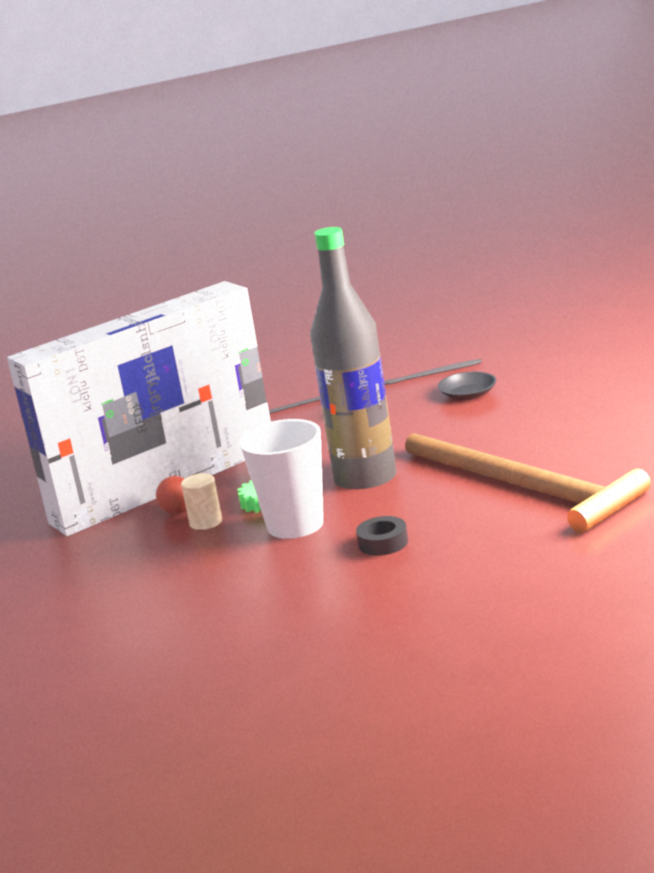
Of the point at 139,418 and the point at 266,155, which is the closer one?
the point at 139,418

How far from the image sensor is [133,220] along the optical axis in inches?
119.14

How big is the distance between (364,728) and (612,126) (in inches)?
86.72

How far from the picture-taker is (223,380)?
1.760m

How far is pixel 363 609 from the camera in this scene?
1435 mm

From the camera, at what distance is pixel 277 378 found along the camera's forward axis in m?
2.058

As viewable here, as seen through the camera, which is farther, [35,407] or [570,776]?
[35,407]

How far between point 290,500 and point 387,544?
0.122m

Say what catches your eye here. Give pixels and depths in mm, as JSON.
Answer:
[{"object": "cup", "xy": [286, 475], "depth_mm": 1557}, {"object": "cylinder", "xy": [201, 501], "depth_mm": 1636}]

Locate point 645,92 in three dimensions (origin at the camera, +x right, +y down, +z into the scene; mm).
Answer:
(756, -814, 3427)

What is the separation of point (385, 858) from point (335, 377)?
66.3cm

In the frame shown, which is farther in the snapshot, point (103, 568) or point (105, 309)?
point (105, 309)

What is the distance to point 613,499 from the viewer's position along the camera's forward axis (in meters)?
1.527

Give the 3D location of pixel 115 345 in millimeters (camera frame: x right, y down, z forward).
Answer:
(-243, -104, 1661)

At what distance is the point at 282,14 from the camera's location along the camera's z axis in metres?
4.718

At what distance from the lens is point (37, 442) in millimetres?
1658

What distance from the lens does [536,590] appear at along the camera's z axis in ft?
4.659

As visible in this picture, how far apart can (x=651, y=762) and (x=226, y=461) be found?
780 millimetres
